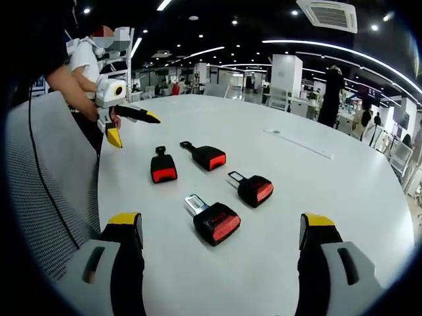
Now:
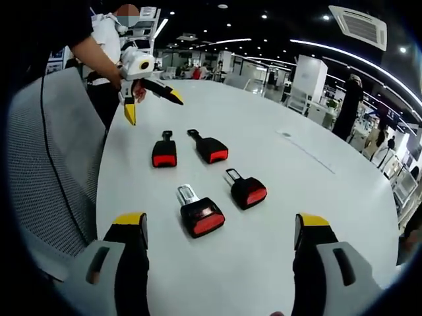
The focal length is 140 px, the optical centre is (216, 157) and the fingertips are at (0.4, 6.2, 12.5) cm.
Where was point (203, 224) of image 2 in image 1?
[221, 229]
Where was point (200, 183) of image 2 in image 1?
[205, 190]
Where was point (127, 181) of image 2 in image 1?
[130, 201]
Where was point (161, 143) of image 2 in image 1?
[157, 159]
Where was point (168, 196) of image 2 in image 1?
[176, 209]
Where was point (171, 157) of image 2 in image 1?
[171, 169]
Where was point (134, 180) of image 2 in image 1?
[137, 199]
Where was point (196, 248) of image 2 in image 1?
[217, 255]
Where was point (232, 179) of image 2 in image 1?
[236, 181]
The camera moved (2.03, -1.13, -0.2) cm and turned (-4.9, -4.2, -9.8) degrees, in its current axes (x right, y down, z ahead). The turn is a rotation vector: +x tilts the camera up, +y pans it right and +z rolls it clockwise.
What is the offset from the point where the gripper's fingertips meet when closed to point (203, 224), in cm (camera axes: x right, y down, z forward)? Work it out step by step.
In image 1: (221, 229)
Lens distortion: small
With the camera's turn undone = (221, 229) rotated by (4.9, 4.2, 9.8) degrees = (220, 215)
Parallax in x = 220 − 203 = 17 px
Pixels from centre = 220 − 216 = 4 px
Depth = (focal length × move right − pixels from centre × move ahead) / parallax = (140 × 2.03 − 4 × (-0.2)) / 17 = (284.2 − (-0.8)) / 17 = 285 / 17 = 16.8 cm
Right of the camera ≈ -1.7 cm
Down from the camera ≈ 8.8 cm
Offset = (right, down, depth) − fingertips = (-1.7, 8.8, 16.8) − (0.4, 6.2, 12.5) = (-2.1, 2.6, 4.3) cm
Between the fingers? no
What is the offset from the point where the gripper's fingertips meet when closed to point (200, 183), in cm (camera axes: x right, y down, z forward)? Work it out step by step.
In image 1: (205, 190)
Lens distortion: small
With the camera's turn undone = (205, 190) rotated by (4.9, 4.2, 9.8) degrees = (211, 176)
Parallax in x = 211 − 200 = 11 px
Pixels from centre = 211 − 216 = -5 px
Depth = (focal length × move right − pixels from centre × move ahead) / parallax = (140 × 2.03 − (-5) × (-0.2)) / 11 = (284.2 − 1) / 11 = 283.2 / 11 = 25.7 cm
Right of the camera = (x − centre x) × depth / focal length = (200 − 216) × 25.7 / 140 = -2.9 cm
Down from the camera = (y − centre y) × depth / focal length = (183 − 157) × 25.7 / 140 = 4.8 cm
Offset = (right, down, depth) − fingertips = (-2.9, 4.8, 25.7) − (0.4, 6.2, 12.5) = (-3.3, -1.4, 13.2) cm
Between the fingers? no
